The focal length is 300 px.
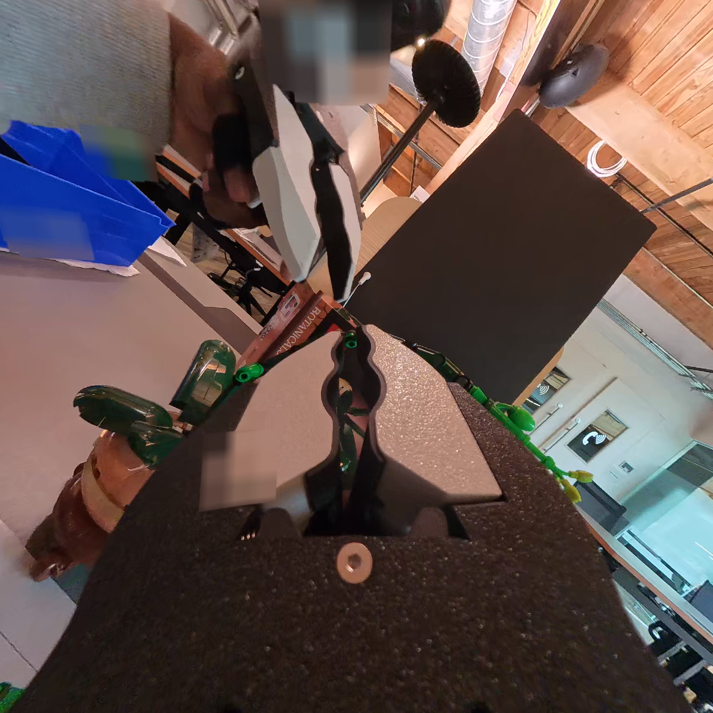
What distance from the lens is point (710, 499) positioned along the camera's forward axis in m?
3.937

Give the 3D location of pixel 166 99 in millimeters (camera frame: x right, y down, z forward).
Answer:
(-114, -154, 180)

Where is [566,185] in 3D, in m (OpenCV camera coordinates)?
(0.311, -0.254, 0.443)

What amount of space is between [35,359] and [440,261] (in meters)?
0.443

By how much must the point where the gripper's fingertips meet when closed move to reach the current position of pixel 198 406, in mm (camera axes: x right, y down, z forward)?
(-101, 43, 51)

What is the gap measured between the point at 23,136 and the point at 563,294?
0.783m

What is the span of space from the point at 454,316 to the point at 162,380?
1.220 feet

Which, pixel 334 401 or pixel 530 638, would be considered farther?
pixel 334 401

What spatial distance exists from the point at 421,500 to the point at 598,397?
229.35 inches

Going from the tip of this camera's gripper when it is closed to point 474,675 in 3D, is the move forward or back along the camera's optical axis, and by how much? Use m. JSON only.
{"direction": "back", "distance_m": 0.105}

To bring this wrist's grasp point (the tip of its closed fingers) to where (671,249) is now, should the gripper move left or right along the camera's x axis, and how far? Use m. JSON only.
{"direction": "right", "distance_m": 3.492}

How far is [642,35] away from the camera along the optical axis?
207.0 centimetres

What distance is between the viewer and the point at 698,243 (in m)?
2.990

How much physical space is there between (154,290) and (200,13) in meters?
6.127

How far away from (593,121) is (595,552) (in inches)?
143.62

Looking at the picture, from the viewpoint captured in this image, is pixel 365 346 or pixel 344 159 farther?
pixel 344 159

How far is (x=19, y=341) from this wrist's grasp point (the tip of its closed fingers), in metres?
0.299

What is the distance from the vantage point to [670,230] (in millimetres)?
3131

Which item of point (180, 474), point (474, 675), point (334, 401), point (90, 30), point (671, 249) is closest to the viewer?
point (474, 675)

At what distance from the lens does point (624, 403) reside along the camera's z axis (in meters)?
4.496

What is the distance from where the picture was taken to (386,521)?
0.858 ft

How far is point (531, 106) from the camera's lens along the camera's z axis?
255.1 centimetres

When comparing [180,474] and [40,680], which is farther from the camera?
[180,474]

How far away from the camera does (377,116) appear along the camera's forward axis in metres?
4.218

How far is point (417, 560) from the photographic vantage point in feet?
0.163

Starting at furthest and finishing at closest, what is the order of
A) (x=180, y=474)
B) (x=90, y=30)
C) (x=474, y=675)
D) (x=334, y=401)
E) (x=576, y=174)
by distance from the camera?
1. (x=576, y=174)
2. (x=90, y=30)
3. (x=334, y=401)
4. (x=180, y=474)
5. (x=474, y=675)

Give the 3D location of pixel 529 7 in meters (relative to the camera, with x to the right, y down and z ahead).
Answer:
(1.268, -2.551, 2.190)
